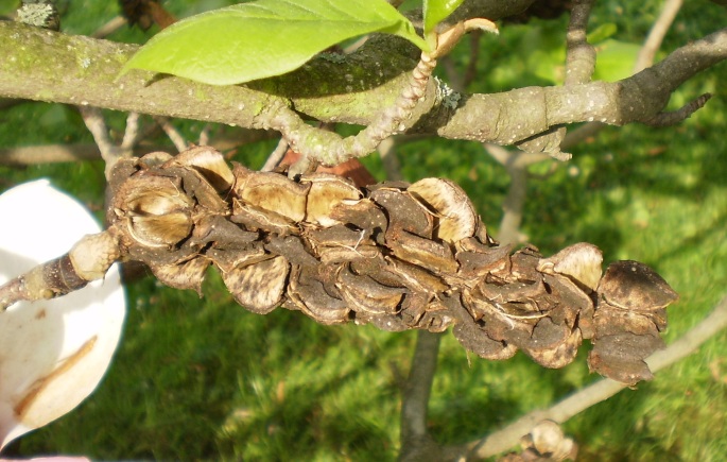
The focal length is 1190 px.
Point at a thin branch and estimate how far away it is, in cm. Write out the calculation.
Pixel: (678, 113)
Opposite edges: (646, 124), (711, 97)
Apparent size = sqrt((711 - 646)^2 + (124 - 97)^2) = 70 px
Actual size ≈ 1.4 cm
Depth = focal length * actual size / apparent size = 1190 * 1.4 / 70 = 23.8 cm
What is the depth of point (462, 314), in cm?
17.7
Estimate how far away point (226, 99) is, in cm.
17.8
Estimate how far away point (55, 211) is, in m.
0.197
